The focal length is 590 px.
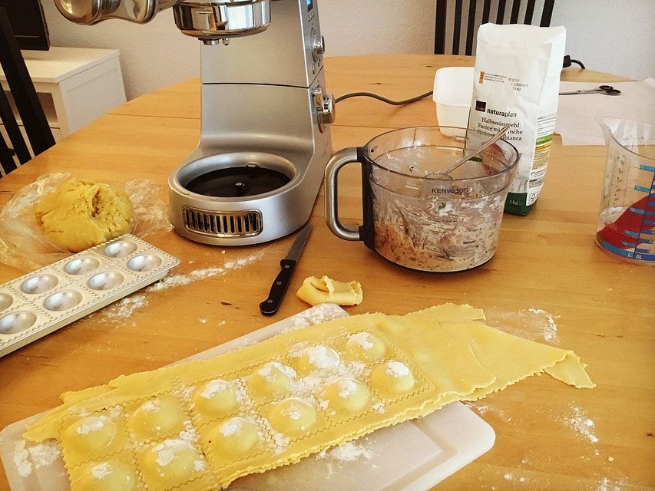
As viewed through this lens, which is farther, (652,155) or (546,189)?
(546,189)

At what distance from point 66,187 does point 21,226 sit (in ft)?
0.26

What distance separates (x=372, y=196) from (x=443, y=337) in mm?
209

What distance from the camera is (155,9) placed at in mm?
562

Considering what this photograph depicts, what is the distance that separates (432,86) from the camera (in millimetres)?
1440

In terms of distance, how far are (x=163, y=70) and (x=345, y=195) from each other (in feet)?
5.85

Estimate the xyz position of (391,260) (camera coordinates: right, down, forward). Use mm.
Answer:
(83, 20, 767)

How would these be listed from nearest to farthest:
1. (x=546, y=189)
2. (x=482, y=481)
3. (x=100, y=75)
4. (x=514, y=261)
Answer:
1. (x=482, y=481)
2. (x=514, y=261)
3. (x=546, y=189)
4. (x=100, y=75)

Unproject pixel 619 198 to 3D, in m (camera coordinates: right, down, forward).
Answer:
(0.39, -0.06, 0.78)

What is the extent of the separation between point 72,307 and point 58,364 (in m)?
0.07

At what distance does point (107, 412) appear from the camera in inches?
21.3

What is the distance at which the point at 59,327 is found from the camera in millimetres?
664

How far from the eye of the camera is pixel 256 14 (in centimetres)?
66

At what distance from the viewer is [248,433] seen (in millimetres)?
510

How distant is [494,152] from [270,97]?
35 centimetres

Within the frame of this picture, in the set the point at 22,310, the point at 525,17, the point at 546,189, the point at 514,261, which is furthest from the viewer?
the point at 525,17

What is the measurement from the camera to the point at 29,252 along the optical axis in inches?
31.5

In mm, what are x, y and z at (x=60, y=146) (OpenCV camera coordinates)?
(-518, -193, 1144)

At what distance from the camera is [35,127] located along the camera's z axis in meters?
1.32

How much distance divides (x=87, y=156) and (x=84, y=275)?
0.45 m

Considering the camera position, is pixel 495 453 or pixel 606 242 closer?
pixel 495 453

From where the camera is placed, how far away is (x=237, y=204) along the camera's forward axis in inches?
30.8

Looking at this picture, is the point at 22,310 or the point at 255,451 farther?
the point at 22,310
